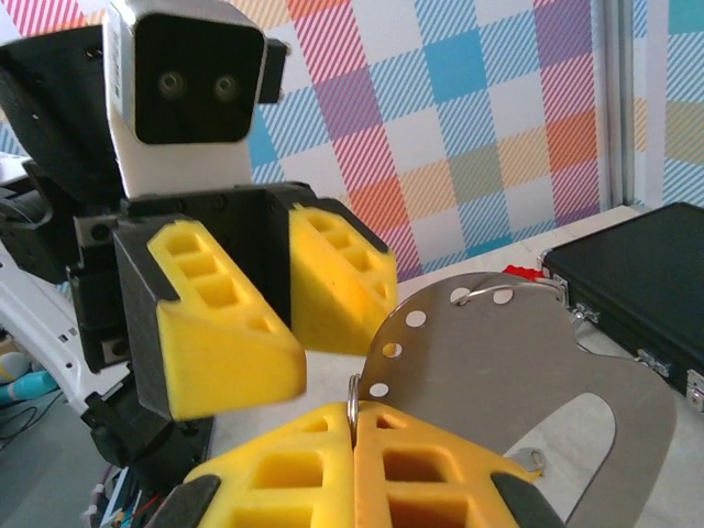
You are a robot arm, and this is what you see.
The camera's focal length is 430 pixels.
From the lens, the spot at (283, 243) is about 16.9 cm away.
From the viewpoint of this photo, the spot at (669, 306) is 41.1 cm away.
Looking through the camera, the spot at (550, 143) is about 73.3 cm away.
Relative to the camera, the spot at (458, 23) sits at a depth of 63.6 cm.
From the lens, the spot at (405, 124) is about 68.5 cm away.
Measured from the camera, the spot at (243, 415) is 56.2 cm away.
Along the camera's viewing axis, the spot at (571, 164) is 75.4 cm out.
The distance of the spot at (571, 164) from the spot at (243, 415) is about 67.5 cm.
